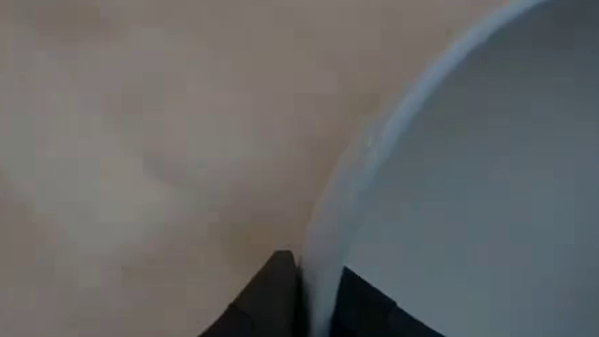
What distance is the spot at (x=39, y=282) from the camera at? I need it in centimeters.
17.5 cm
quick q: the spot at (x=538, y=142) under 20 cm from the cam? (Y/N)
Y
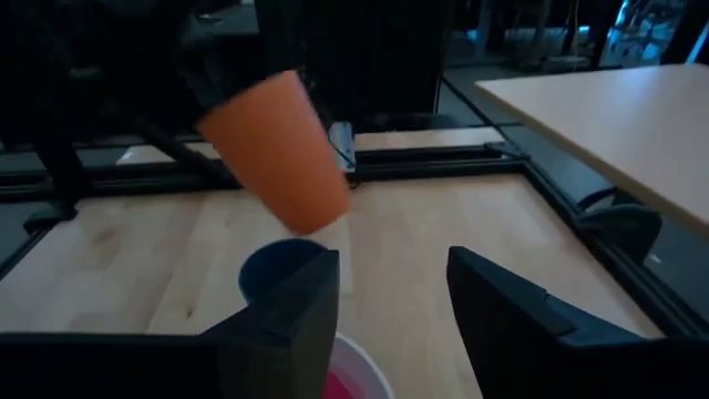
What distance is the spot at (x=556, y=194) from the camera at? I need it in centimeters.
54.1 cm
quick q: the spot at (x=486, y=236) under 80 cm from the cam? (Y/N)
Y
